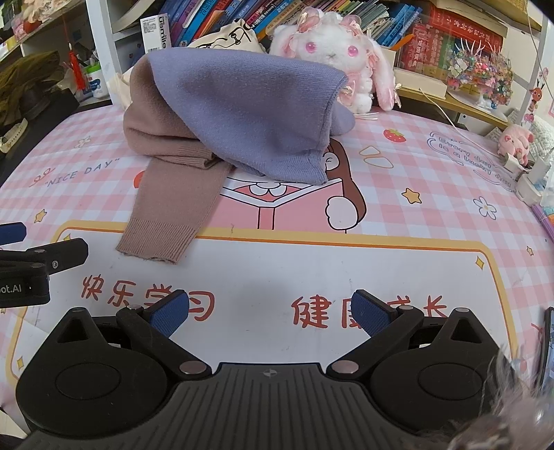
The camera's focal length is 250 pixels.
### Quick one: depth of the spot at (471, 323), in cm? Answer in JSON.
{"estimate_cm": 6.4}

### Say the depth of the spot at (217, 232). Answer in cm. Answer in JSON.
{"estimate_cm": 23.5}

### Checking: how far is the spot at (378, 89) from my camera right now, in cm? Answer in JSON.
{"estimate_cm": 34.7}

